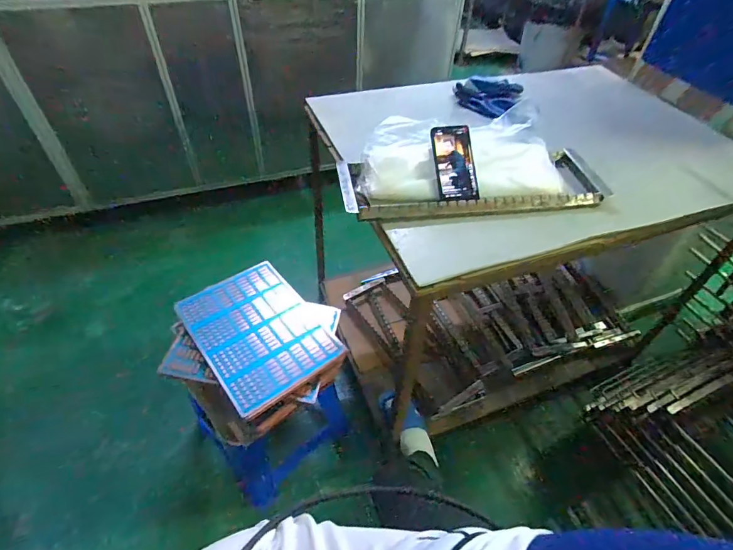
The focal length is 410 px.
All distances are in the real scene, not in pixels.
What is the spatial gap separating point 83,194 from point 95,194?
0.138 feet

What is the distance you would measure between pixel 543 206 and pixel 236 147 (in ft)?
4.89

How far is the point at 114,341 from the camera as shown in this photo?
5.372 ft

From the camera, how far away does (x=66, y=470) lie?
141.0cm

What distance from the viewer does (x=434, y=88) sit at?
47.24 inches

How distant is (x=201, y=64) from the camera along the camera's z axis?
164.2cm

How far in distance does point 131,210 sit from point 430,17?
1.68m

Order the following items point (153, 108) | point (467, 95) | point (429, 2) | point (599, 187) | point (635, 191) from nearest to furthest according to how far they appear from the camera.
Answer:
point (599, 187), point (467, 95), point (635, 191), point (153, 108), point (429, 2)

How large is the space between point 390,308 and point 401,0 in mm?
1568

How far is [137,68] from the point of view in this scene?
1.54 metres

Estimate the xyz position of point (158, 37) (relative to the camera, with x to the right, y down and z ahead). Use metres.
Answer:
(-0.779, -0.890, 1.527)

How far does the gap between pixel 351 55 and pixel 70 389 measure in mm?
1771

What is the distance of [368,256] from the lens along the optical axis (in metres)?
1.62

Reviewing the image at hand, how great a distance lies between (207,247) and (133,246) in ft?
0.95

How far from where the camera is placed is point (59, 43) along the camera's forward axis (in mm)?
1417

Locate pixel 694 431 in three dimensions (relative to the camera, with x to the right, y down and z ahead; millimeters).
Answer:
(442, 210, 550)

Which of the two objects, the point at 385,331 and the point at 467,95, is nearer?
the point at 467,95

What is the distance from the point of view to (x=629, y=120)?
1.44m

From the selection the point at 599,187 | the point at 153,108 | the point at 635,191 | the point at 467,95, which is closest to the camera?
the point at 599,187

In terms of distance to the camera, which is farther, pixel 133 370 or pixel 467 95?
pixel 133 370

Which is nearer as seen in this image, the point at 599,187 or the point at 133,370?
the point at 599,187

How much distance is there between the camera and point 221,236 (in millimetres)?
1828

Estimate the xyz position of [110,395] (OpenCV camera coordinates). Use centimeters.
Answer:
(-97.5, 45.8, 155.4)
